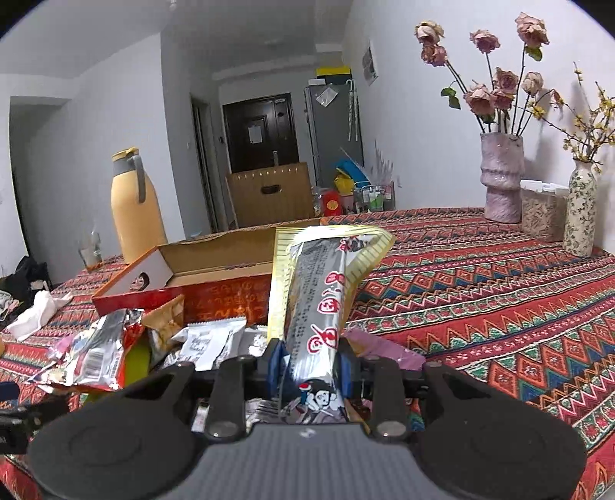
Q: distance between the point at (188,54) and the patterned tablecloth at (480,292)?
14.0 feet
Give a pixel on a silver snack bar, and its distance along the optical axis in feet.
(319,300), 0.5 feet
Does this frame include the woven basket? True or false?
false
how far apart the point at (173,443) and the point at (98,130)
12.1 feet
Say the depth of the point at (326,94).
9.0 feet
